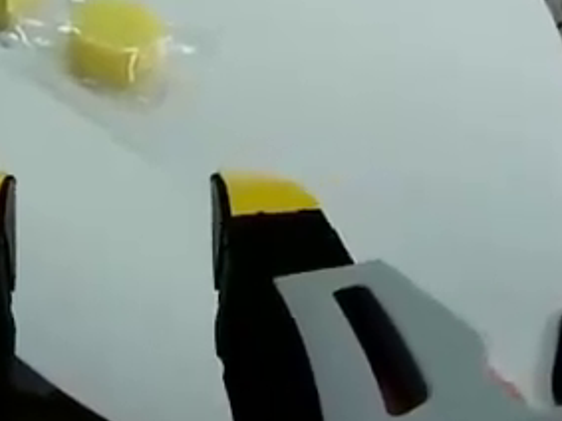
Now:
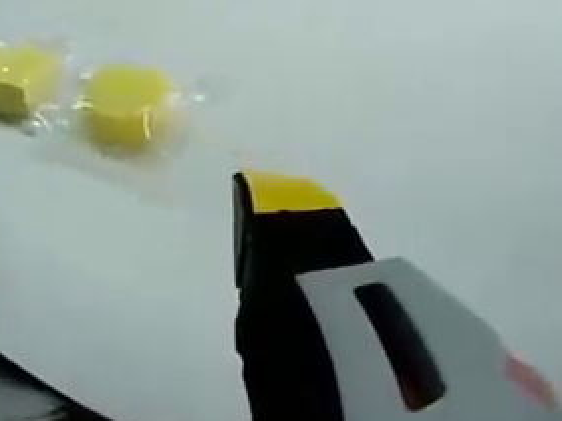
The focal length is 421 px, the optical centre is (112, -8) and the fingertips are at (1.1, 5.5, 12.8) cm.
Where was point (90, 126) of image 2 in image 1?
[71, 52]
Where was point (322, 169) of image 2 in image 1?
[296, 157]
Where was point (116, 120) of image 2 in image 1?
[100, 52]
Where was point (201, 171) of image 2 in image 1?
[179, 126]
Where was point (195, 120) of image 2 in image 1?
[179, 70]
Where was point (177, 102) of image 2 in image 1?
[165, 47]
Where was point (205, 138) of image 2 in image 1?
[186, 91]
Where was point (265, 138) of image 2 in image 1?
[243, 106]
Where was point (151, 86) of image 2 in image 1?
[143, 26]
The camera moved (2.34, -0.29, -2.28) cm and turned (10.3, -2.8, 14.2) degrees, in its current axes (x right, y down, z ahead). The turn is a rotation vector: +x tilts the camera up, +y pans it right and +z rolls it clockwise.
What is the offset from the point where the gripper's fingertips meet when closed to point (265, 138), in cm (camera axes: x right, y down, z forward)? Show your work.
Same point in image 1: (243, 106)
Lens distortion: large, but it has little effect on this depth
Corrected for the turn = (243, 106) rotated by (-10.3, 2.8, -14.2) degrees = (311, 152)
Disparity in x = 311 − 265 = 46 px
Pixels from centre = 311 − 112 = 199 px
Depth = (focal length × move right − pixels from centre × move ahead) / disparity = (421 × 2.34 − 199 × (-2.28)) / 46 = (985.14 − (-453.72)) / 46 = 1438.86 / 46 = 31.3 cm
Right of the camera ≈ 12.4 cm
Down from the camera ≈ 11.9 cm
Offset = (right, down, depth) − fingertips = (12.4, 11.9, 31.3) − (1.1, 5.5, 12.8) = (11.3, 6.4, 18.5) cm
Would the fingertips close on that exact spot? no
